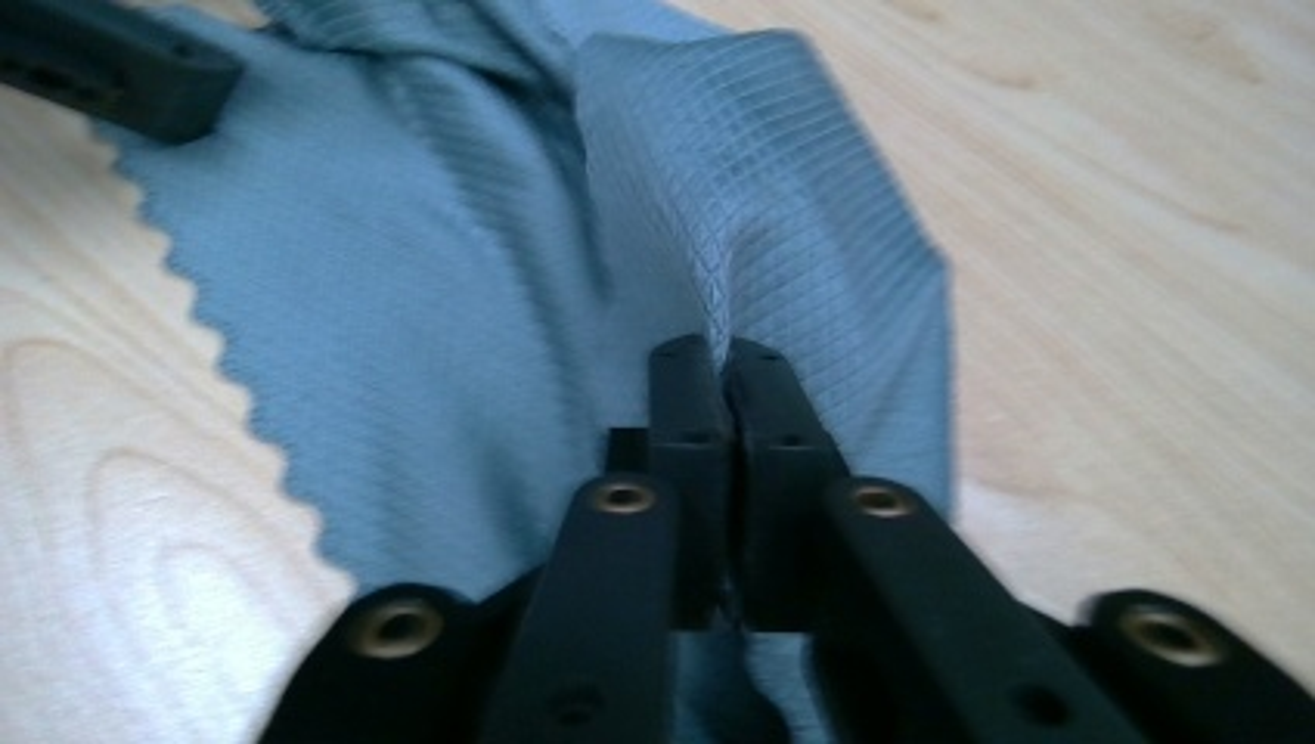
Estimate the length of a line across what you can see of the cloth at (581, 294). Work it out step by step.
Physical size: about 15.4 cm
Edge pixels: (197, 302), (944, 287)
Apparent size = sqrt((944 - 197)^2 + (302 - 287)^2) = 747 px
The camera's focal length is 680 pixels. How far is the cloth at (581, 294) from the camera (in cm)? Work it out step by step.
Distance from the camera = focal length * physical size / apparent size = 680 * 15.4 / 747 = 14.0 cm
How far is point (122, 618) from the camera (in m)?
0.11
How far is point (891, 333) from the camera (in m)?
0.13
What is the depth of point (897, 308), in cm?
13.8
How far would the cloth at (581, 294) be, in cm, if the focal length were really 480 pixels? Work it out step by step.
Distance from the camera = focal length * physical size / apparent size = 480 * 15.4 / 747 = 9.9 cm
